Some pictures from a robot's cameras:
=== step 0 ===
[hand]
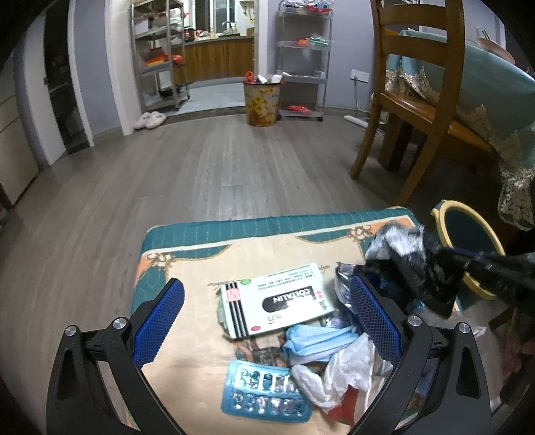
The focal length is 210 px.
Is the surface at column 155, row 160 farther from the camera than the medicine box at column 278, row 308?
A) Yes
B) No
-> A)
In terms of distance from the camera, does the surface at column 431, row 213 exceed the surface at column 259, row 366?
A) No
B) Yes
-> B)
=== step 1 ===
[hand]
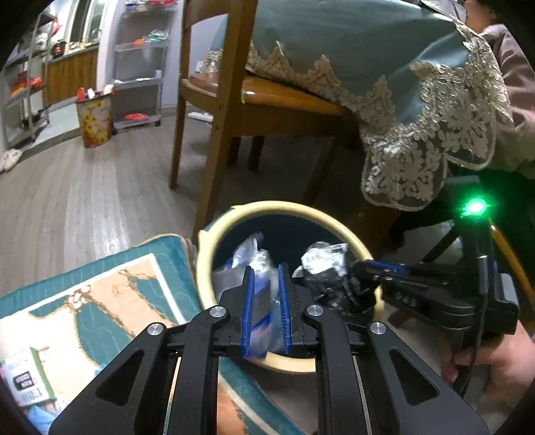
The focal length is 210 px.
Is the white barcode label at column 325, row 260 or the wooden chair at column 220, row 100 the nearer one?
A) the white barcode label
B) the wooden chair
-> A)
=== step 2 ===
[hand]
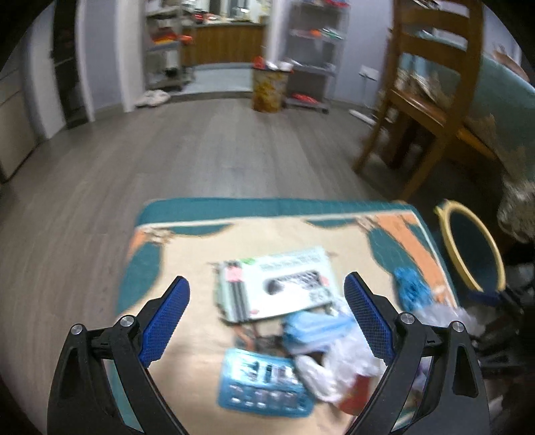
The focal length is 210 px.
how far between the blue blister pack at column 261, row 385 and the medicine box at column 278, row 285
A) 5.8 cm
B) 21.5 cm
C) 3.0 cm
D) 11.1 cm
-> D)
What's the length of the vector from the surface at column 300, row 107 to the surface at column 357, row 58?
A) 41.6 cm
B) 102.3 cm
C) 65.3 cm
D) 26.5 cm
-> C)
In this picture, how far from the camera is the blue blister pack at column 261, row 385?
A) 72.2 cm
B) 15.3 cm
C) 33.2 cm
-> B)
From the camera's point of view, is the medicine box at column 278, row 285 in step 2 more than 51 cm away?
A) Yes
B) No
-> B)
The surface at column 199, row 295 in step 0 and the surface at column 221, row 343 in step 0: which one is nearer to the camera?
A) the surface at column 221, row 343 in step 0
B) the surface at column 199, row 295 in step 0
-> A)
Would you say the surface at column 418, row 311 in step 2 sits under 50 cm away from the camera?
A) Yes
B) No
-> A)
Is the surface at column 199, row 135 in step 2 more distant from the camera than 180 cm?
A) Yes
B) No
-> B)
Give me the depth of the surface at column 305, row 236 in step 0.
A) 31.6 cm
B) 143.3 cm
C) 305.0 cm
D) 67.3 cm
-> A)
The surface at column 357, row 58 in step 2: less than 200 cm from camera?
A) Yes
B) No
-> A)
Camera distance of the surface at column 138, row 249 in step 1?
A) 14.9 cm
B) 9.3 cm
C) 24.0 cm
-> C)
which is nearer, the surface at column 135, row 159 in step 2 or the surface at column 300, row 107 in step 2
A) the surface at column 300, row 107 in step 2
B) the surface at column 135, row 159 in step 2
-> B)
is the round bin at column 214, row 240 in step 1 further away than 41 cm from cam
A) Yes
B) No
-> B)
